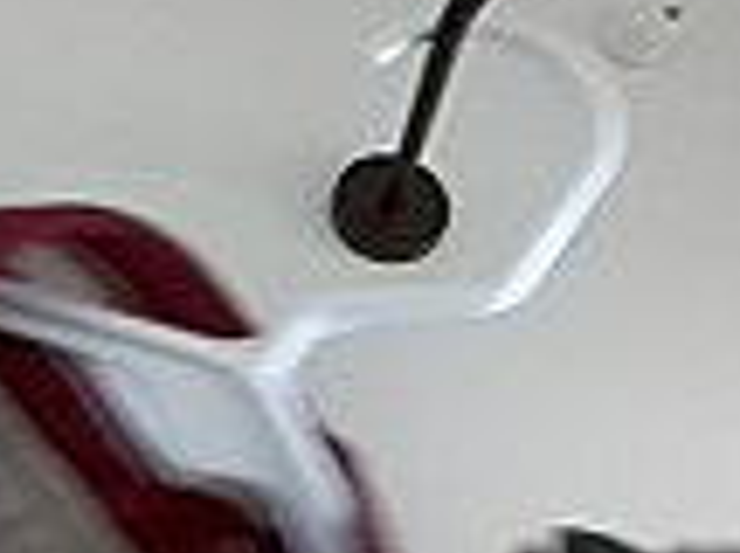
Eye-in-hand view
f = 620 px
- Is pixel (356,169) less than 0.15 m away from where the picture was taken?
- no
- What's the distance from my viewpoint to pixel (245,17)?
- 26.9 cm or so.
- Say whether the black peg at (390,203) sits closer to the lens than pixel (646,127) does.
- yes
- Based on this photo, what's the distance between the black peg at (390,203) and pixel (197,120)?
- Approximately 8.4 cm.
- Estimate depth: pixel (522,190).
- Estimated at 25.3 cm.
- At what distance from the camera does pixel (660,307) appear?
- Around 23.8 cm.
